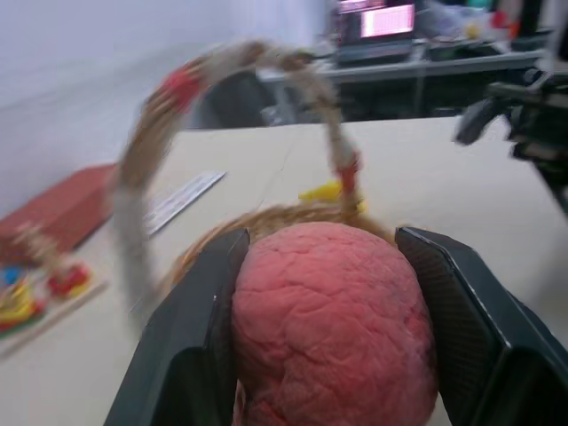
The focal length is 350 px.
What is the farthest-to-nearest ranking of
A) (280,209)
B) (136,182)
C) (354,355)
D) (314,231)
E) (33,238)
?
(33,238), (280,209), (136,182), (314,231), (354,355)

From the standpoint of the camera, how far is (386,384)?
63mm

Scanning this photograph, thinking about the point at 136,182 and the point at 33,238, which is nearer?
the point at 136,182

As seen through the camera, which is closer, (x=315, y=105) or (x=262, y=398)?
(x=262, y=398)

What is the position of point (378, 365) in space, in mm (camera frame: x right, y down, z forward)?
(17, 28, 63)

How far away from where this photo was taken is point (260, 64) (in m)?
0.16

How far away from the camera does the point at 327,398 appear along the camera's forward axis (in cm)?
6.2

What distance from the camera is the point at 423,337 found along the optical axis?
0.07m

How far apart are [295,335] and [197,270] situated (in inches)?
0.93

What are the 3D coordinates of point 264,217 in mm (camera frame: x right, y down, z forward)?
(-18, 3, 329)

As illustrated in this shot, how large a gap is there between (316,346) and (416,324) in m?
0.02

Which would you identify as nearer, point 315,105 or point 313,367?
point 313,367

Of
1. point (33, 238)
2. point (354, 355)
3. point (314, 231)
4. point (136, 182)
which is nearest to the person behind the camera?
point (354, 355)

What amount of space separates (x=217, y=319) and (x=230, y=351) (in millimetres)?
10

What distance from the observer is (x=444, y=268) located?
71 mm

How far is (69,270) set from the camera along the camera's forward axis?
443 millimetres

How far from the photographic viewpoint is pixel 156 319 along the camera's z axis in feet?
0.21

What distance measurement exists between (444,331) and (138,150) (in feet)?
0.41

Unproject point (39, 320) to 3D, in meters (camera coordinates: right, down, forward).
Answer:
(-0.281, 0.123, 0.399)

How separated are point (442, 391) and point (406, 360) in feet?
0.04

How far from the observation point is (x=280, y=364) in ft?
0.22

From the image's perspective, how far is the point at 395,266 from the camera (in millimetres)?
79
